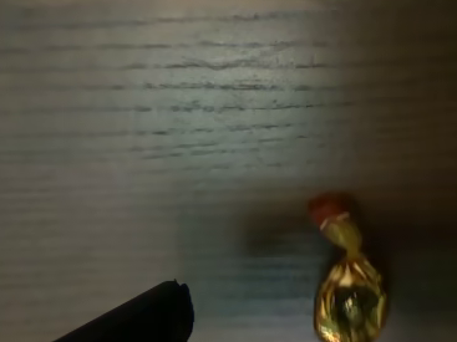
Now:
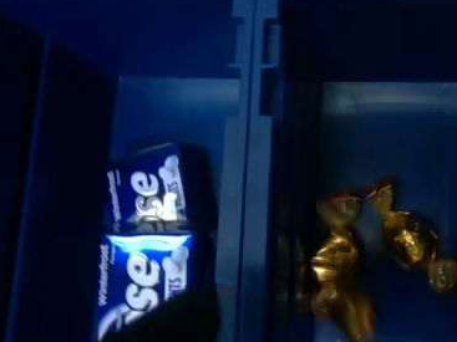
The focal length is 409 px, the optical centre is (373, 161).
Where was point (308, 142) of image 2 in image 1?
out of view
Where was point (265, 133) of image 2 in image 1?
out of view
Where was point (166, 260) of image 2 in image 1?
out of view
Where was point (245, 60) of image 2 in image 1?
out of view
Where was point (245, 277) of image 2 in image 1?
moved
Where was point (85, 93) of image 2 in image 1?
out of view
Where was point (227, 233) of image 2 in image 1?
out of view
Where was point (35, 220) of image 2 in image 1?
out of view
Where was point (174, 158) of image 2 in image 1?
out of view
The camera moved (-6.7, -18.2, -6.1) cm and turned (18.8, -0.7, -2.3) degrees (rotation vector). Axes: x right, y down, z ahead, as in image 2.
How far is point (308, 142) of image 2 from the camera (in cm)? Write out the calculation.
Match in image 1: out of view, so can't triangulate
Estimated depth: about 17.2 cm
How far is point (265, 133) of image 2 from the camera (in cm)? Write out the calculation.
Match in image 1: out of view, so can't triangulate
Estimated depth: about 12.0 cm
